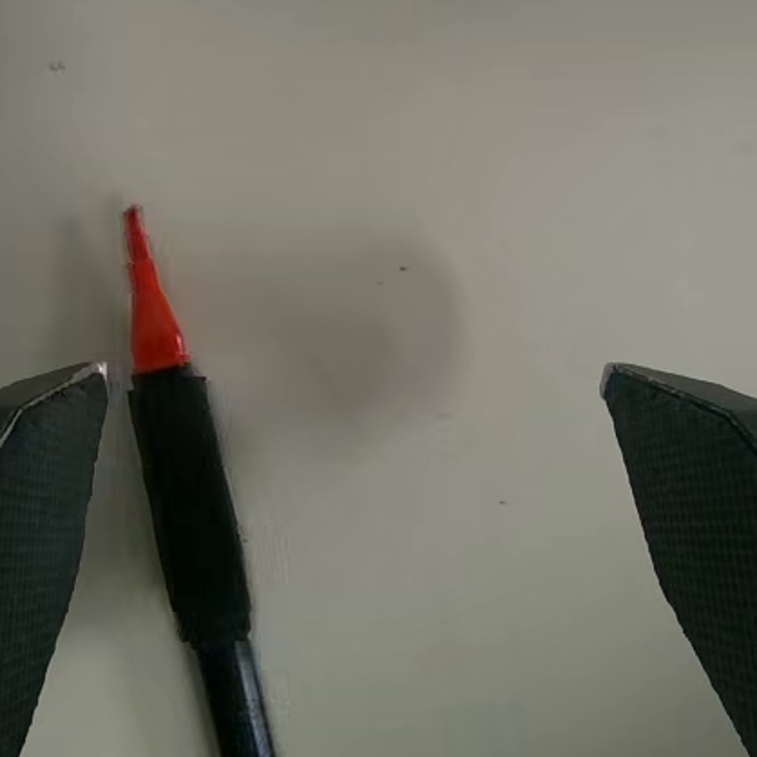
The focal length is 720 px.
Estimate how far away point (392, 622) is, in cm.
12.7
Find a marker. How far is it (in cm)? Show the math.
Position in the image: (185, 486)
Opposite edges: (147, 493), (227, 476)
Span in pixels = sqrt((227 - 147)^2 + (493 - 476)^2) = 82 px
Actual span ≈ 1.3 cm
Depth = focal length * actual span / span in pixels = 720 * 1.3 / 82 = 11.4 cm
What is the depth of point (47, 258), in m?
0.13
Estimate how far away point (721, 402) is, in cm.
7.8
